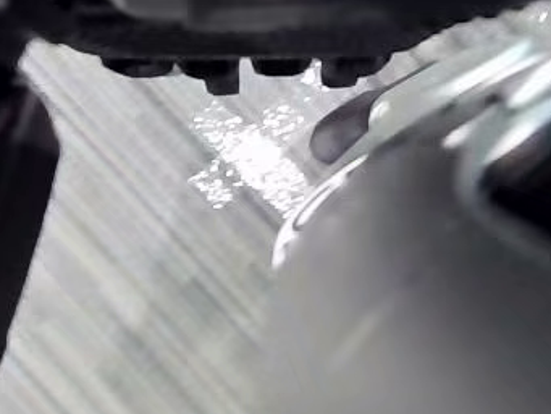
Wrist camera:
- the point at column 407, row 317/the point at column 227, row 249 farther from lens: The point at column 227, row 249.
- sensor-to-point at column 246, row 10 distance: 5.0 cm.
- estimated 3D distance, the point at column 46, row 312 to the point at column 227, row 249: 25.9 cm.
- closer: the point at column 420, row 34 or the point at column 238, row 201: The point at column 420, row 34.
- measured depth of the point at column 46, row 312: 61.6 cm.
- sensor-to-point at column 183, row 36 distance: 5.7 cm.
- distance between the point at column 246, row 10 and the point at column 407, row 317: 15.4 cm.
